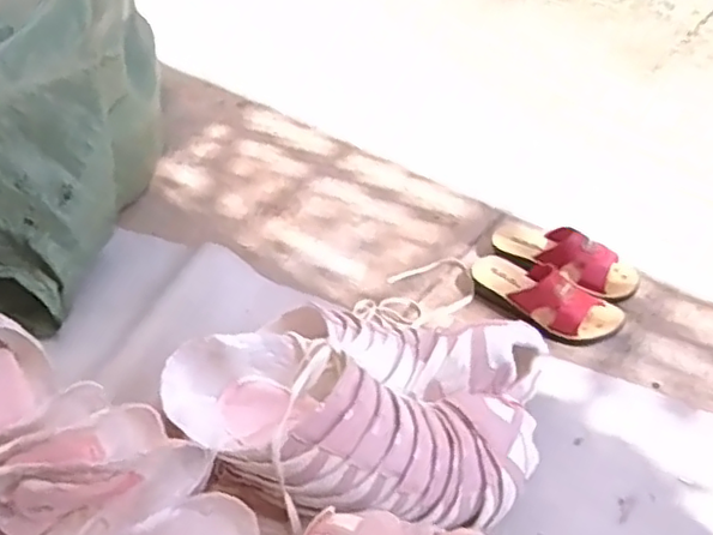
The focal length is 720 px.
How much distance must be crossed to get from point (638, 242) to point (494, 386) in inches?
31.28

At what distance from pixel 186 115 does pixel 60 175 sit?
547mm

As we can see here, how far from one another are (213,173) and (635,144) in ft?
2.867

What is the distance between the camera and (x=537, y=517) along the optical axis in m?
0.828

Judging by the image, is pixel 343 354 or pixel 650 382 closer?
pixel 343 354

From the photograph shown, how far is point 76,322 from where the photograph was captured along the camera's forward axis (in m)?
1.160

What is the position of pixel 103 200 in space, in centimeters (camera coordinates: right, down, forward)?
(-38.9, -10.2, 113.5)

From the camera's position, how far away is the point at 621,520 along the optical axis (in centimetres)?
82.2

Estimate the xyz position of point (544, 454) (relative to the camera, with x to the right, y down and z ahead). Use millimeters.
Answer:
(234, 232, 889)

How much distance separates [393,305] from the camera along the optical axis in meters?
1.106

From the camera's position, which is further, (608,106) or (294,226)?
(608,106)

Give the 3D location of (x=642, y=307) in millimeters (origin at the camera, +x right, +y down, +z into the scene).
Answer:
(415, 58, 1028)

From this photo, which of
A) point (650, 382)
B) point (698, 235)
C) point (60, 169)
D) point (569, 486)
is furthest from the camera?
point (698, 235)

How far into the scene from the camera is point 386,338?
87.2 centimetres

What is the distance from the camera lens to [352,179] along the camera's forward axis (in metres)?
1.337

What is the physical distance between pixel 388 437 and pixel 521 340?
24.1cm

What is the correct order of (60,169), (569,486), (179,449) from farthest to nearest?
1. (60,169)
2. (569,486)
3. (179,449)

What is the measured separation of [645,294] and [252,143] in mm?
805

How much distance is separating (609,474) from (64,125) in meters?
0.912

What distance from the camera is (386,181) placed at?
131.0 cm

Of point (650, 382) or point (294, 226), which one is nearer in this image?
point (650, 382)

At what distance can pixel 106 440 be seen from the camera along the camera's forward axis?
727 mm

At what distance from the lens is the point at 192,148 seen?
1455 millimetres
